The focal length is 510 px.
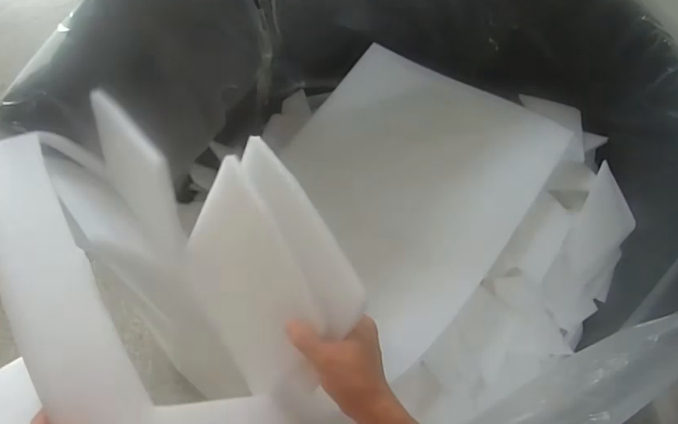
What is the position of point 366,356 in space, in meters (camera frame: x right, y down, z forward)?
(0.028, 0.131, 0.452)

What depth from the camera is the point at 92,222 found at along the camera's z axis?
567 mm

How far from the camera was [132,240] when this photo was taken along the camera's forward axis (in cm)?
58.6

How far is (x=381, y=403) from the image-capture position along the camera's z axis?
1.404ft

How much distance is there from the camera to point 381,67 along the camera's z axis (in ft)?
3.491

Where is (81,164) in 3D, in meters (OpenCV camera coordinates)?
(-0.358, -0.073, 0.645)

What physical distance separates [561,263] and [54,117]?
0.871m

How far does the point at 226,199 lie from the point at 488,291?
1.776ft

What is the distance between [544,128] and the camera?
3.062 ft

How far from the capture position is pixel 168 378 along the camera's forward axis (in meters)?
1.371

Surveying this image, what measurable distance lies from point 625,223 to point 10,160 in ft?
3.359

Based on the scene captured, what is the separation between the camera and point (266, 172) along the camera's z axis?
487mm

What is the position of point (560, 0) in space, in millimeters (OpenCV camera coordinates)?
(456, -421, 877)

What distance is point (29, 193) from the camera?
0.538 metres

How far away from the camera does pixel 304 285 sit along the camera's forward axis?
0.462 meters
